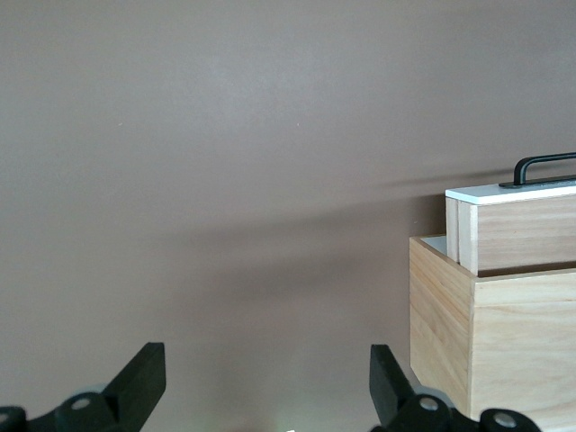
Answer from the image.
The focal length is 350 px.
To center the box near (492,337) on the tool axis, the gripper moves 10.0 inches right and 4.0 inches down.
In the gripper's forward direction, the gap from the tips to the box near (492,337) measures 9.7 inches.
